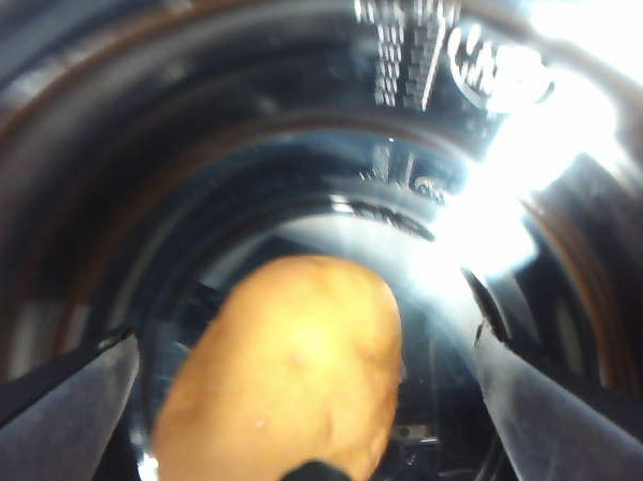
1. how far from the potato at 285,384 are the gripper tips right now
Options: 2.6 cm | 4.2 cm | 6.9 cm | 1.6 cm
2.6 cm
